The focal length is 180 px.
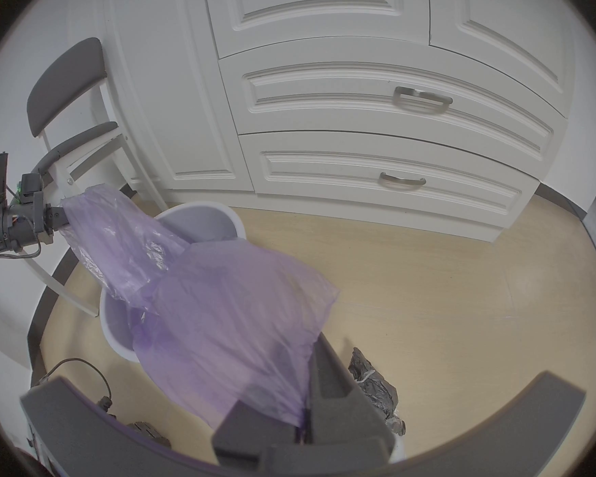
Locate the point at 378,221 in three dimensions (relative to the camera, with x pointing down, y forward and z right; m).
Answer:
(-0.051, 0.492, 0.237)

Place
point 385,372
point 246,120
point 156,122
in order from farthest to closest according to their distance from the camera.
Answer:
point 156,122 > point 246,120 > point 385,372

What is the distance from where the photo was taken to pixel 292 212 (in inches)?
22.18

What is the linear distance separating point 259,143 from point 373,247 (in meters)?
0.394

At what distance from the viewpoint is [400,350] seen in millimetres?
283

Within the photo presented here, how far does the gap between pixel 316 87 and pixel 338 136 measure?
0.109 metres

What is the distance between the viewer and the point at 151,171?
57.0cm

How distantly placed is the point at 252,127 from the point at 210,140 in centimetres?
14.5

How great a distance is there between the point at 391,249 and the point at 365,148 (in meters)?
0.266

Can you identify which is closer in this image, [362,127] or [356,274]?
[362,127]

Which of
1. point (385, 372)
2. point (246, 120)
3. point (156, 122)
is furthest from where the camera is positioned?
point (156, 122)

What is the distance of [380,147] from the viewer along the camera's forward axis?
0.326m

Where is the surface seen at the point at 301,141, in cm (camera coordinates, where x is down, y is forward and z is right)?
(-21.7, 36.8, 0.7)

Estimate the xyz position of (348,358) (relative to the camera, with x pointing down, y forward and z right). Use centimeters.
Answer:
(22.9, 29.1, 9.6)

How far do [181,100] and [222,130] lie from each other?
0.148m

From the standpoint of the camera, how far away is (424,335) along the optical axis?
0.290 m

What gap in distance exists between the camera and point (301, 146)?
1.232ft

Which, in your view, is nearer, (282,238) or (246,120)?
(246,120)

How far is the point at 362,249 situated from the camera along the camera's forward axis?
0.450 metres

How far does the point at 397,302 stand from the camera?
347 millimetres

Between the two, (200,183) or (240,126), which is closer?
(240,126)

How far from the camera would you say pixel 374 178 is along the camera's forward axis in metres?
0.386

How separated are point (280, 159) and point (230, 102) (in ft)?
0.600
